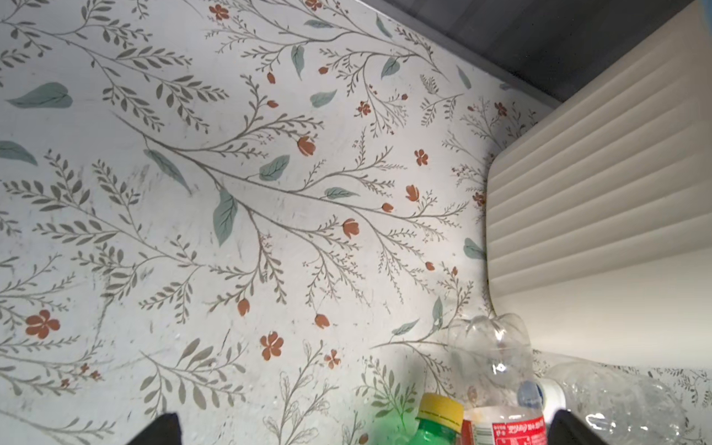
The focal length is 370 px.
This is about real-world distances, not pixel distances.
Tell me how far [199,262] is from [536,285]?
25.0cm

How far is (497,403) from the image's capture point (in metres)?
0.265

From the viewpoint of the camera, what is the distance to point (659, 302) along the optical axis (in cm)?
21.8

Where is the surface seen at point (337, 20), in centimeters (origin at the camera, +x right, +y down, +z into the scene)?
(-1.8, -18.6, 36.5)

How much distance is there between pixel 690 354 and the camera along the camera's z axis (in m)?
0.246

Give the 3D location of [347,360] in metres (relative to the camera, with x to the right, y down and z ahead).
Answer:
(-0.006, 0.095, 0.275)

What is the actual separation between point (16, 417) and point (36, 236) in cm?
9.0

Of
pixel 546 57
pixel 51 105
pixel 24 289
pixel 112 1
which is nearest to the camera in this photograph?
pixel 24 289

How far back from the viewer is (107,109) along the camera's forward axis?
0.255m

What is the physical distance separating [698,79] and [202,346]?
33.0 cm

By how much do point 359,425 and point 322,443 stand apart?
0.029m

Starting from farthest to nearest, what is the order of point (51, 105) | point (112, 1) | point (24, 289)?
point (112, 1), point (51, 105), point (24, 289)

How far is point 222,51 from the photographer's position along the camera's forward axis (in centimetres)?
30.3

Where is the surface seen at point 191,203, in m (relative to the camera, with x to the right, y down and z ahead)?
(-0.114, -0.013, 0.260)

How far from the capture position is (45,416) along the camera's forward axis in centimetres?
19.9

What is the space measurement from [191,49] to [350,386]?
0.269 meters

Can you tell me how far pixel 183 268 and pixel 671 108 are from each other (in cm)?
31.7

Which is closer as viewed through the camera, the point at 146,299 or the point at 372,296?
the point at 146,299

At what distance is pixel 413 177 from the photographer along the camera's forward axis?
34.9 centimetres

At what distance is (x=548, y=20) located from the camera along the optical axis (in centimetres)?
43.0

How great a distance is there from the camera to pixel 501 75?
0.472 metres

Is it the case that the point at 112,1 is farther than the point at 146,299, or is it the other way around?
the point at 112,1

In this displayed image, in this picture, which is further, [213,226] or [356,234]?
[356,234]
